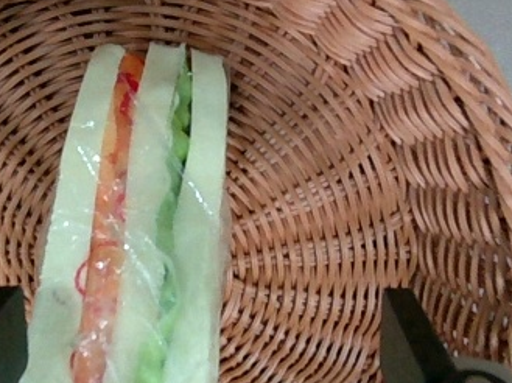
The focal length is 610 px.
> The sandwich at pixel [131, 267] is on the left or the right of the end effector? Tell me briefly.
Horizontally, the sandwich at pixel [131, 267] is offset from the gripper to the left.
